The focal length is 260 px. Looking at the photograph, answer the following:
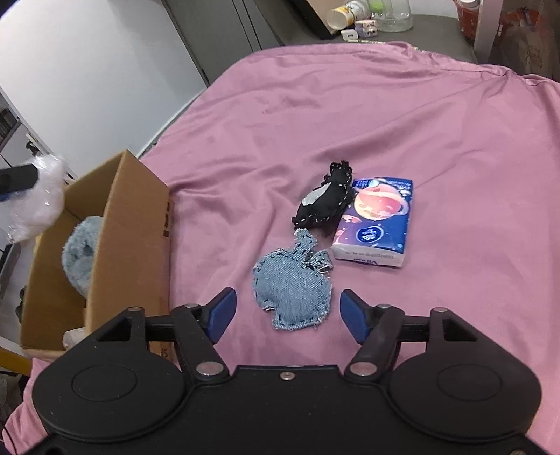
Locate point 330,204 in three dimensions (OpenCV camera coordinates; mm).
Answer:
(34, -21, 202)

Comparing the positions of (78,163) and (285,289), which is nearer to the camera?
(285,289)

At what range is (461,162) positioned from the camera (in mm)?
207

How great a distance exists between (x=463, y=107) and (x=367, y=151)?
141 millimetres

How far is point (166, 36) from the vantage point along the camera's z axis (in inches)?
40.96

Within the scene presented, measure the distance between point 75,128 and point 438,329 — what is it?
1413 mm

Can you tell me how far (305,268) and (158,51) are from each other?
151.5cm

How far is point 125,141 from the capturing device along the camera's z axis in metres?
1.127

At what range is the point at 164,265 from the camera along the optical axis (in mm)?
238

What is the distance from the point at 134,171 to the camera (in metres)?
0.228

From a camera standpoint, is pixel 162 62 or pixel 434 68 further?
pixel 162 62

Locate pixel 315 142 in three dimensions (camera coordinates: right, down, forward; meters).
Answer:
(0.031, -0.097, 0.274)

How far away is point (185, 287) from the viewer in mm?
231

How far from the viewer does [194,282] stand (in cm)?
23.0

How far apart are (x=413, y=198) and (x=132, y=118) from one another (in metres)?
1.417

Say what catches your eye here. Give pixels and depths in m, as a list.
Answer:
- blue plush (82,256): 0.214 m
- tissue pack (373,224): 0.181 m
- bed (385,123): 0.258 m
- box (105,245): 0.169 m

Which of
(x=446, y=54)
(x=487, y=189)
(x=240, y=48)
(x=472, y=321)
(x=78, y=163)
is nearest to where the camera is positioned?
(x=472, y=321)

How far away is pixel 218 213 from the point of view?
0.265 metres
